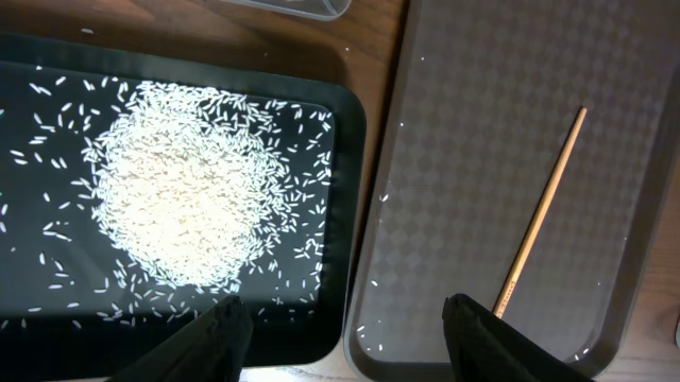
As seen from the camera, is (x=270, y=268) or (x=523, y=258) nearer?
(x=270, y=268)

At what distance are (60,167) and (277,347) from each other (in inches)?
7.15

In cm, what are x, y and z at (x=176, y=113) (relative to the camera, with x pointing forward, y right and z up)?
(22.2, -10.7, 5.1)

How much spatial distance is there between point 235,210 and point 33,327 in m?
0.145

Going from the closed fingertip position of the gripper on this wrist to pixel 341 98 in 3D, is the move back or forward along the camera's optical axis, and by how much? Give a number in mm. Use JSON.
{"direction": "forward", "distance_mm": 128}

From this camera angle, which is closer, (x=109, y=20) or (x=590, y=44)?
(x=109, y=20)

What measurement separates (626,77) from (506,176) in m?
0.153

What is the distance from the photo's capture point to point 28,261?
21.2cm

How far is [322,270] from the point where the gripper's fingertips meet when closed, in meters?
0.174

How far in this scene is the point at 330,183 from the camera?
0.844ft

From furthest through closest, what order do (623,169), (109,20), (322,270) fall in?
1. (623,169)
2. (322,270)
3. (109,20)

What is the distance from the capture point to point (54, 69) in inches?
7.93

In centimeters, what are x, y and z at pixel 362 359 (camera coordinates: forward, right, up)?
(28.5, 1.7, -13.9)

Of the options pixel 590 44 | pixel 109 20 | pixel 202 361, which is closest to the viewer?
pixel 202 361

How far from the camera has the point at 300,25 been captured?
0.778ft

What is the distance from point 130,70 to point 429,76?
0.670 feet

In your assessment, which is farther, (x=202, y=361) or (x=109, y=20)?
(x=109, y=20)

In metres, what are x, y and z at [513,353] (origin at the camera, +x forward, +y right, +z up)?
(0.061, 0.031, -0.029)

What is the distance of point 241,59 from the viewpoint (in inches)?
9.09

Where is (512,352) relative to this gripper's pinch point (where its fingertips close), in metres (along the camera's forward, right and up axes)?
(-0.033, 0.032, 0.005)

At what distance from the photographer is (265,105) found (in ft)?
0.775

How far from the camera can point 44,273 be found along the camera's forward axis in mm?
215

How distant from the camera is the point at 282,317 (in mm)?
263

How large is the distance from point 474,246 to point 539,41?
181 millimetres

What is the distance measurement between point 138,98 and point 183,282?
126 mm

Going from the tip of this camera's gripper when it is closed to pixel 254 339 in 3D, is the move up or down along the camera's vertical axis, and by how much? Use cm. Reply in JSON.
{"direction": "down", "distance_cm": 7.3}

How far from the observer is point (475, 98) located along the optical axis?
278 millimetres
